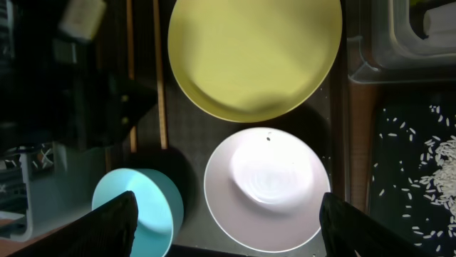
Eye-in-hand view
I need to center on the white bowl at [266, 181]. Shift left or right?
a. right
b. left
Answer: a
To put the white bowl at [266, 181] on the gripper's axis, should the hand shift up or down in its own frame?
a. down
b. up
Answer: a
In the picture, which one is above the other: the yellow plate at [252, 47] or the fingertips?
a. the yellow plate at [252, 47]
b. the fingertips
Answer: a
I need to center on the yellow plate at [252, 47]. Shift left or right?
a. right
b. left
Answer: a
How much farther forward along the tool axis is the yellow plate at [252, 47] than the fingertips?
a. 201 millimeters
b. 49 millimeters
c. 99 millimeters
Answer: a
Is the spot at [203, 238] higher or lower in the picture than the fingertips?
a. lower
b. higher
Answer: a
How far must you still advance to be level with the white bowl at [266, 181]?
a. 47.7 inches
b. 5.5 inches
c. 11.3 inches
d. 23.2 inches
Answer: b
